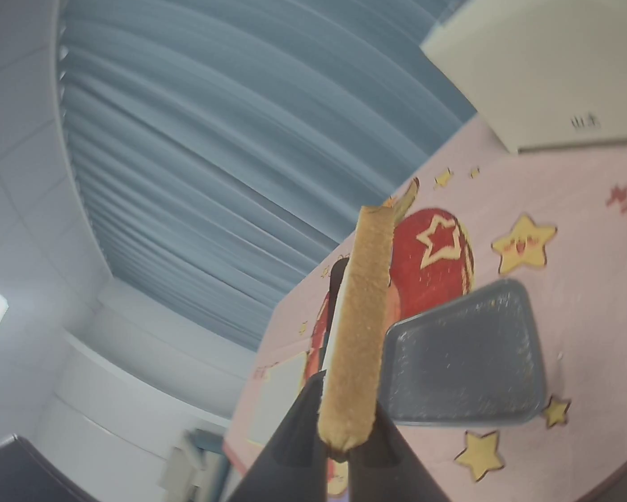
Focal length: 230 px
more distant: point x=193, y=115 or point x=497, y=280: point x=193, y=115
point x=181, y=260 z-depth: 202.7 cm
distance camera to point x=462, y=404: 13.4 cm
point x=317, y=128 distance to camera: 90.2 cm
